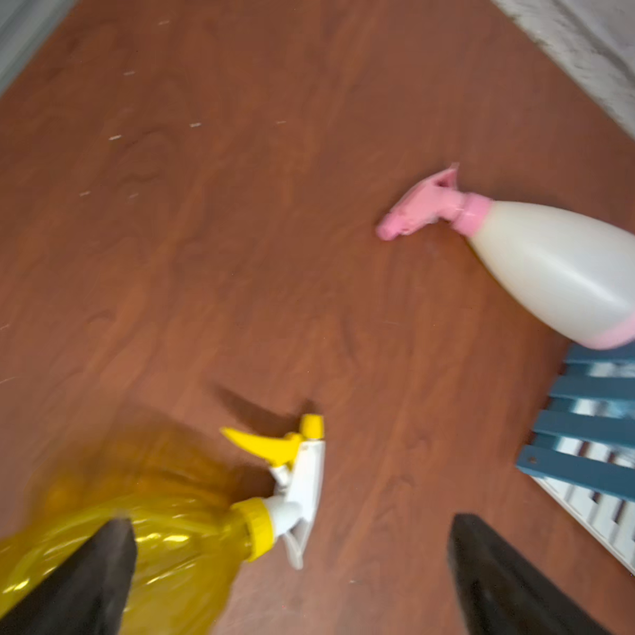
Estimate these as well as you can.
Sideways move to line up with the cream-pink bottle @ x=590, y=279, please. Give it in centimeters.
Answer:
For the fingers to line up with the cream-pink bottle @ x=590, y=279, the hand should shift 21.7 cm right.
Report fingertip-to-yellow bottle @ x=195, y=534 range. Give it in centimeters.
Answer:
The gap from the gripper tips to the yellow bottle @ x=195, y=534 is around 11.5 cm.
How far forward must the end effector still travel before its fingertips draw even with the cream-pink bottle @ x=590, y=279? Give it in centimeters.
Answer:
In the gripper's forward direction, the gap from the tips to the cream-pink bottle @ x=590, y=279 measures 18.6 cm.
